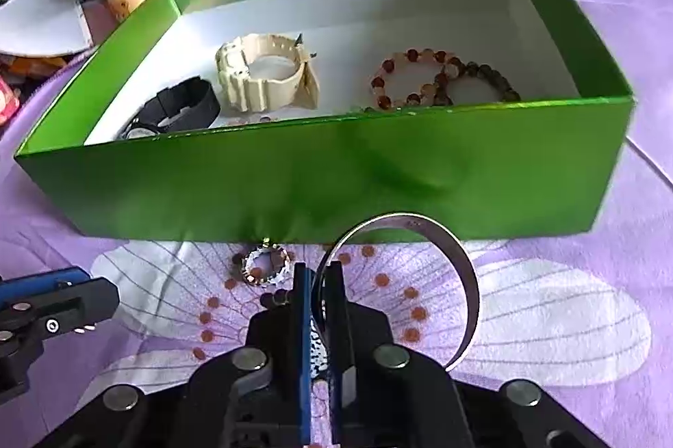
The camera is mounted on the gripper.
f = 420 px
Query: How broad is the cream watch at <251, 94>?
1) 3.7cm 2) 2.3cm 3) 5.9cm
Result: 3)
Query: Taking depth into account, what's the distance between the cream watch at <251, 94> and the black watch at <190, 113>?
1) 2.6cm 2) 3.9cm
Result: 2)
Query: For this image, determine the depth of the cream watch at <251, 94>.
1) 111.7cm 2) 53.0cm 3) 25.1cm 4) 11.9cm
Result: 3)
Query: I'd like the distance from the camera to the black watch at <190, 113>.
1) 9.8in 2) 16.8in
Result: 1)
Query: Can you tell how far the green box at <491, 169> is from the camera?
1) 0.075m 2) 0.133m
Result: 2)
